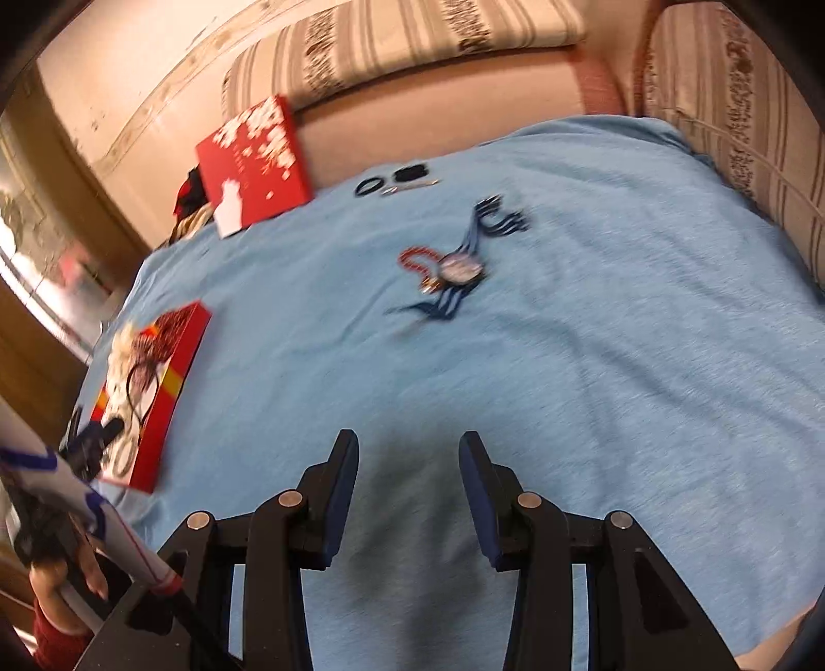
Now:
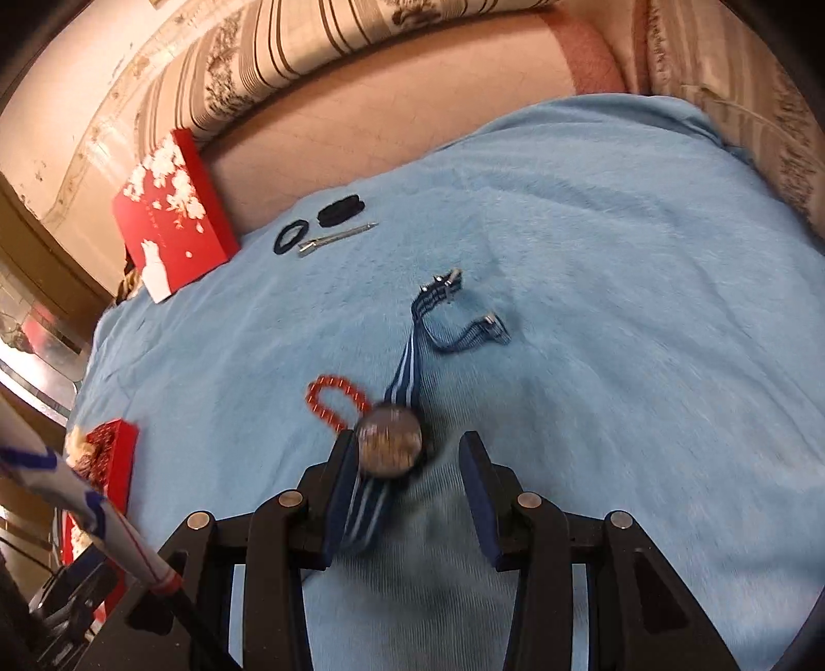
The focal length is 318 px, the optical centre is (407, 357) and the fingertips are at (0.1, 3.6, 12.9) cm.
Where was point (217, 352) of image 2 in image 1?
[311, 248]
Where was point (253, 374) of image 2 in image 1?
[355, 249]
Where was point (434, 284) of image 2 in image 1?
[483, 202]
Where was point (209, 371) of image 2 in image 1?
[302, 258]
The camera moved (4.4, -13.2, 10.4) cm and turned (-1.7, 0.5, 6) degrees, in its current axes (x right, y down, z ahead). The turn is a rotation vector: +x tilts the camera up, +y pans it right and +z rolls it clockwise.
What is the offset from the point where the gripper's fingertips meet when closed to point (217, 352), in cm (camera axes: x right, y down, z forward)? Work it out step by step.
Match in image 1: (311, 248)
Lens distortion: too large to triangulate
Estimated depth: about 27.0 cm
Right of the camera: about -18.6 cm
Down from the camera: about -0.4 cm
Offset = (right, down, depth) - fingertips = (-18.6, -0.4, 27.0) - (0.1, 3.6, 12.9) = (-18.7, -4.0, 14.1) cm
Between the fingers? no
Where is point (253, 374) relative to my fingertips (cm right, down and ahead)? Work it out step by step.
Match in image 1: (355, 249)
Lens distortion: small
Without the rotation = (355, 249) rotated by (1.7, -0.5, -6) degrees = (340, 244)
Shift in y = 244 - 374 = -130 px
Pixels from centre = 244 - 357 = -113 px
Depth = (focal length * move down - pixels from centre * move ahead) / shift = (318 * (-13.2) - (-113) * 10.4) / (-130) = (-4197.6 - (-1175.2)) / (-130) = -3022.4 / (-130) = 23.2 cm
Right of the camera: about -12.3 cm
Down from the camera: about 1.4 cm
Offset = (right, down, depth) - fingertips = (-12.3, 1.4, 23.2) - (0.1, 3.6, 12.9) = (-12.4, -2.2, 10.3) cm
Between the fingers? no
